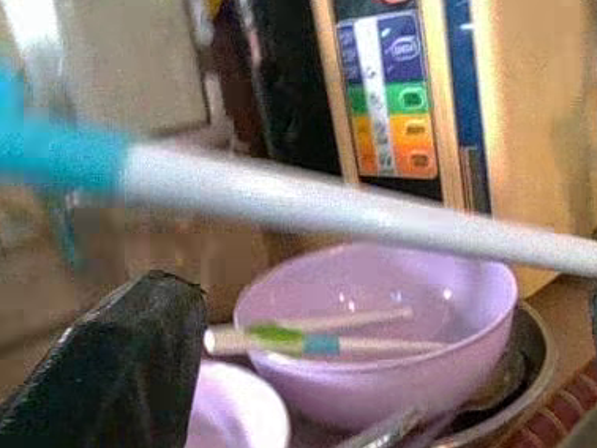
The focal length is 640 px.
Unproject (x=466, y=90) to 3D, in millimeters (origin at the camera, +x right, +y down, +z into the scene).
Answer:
(92, -73, 345)

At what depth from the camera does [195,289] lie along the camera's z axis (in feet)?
0.317

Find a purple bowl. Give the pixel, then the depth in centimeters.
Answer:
(378, 328), 32.9 centimeters

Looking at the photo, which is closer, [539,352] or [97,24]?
[539,352]

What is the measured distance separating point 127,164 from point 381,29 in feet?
1.090

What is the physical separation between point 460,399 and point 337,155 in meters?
0.212

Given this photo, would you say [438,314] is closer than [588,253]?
No

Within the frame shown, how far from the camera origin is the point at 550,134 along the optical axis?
36.6 centimetres

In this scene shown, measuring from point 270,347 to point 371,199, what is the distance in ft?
0.697

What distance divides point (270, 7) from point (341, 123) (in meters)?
0.101

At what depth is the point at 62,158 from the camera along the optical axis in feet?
0.224

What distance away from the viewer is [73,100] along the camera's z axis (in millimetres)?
393

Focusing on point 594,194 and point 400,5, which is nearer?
point 400,5

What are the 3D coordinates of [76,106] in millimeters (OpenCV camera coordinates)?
(-131, -70, 395)

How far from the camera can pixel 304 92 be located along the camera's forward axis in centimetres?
45.0

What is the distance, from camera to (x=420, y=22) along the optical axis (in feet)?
1.158

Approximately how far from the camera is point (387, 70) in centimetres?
38.2

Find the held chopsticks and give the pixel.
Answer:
(368,213)

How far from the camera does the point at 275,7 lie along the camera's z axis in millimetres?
447
